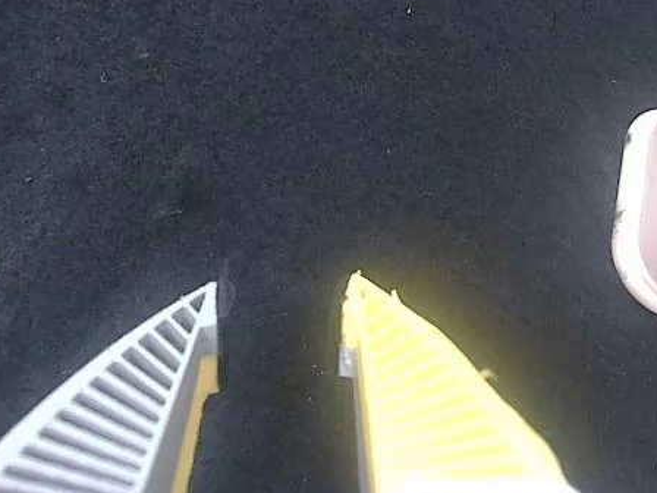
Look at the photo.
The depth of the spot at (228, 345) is 161 millimeters.
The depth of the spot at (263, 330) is 163 millimeters.
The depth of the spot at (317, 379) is 163 millimeters.
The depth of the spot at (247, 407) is 157 millimeters.
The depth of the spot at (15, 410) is 142 millimeters.
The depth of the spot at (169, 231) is 164 millimeters.
